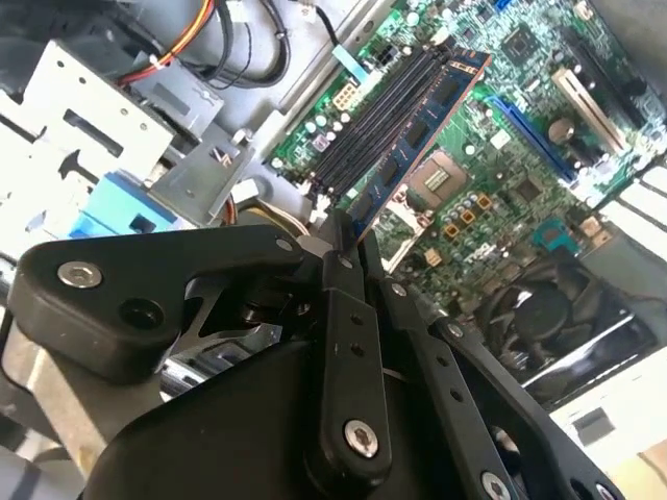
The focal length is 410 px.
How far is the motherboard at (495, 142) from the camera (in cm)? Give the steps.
True size ~ 25.2 cm
Edge pixels: (371, 39), (609, 238)
Apparent size = sqrt((609 - 371)**2 + (238 - 39)**2) = 310 px
Depth = focal length * true size / apparent size = 410 * 25.2 / 310 = 33.3 cm
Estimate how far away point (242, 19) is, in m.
0.301
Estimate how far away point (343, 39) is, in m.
0.314
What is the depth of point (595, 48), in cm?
30.3
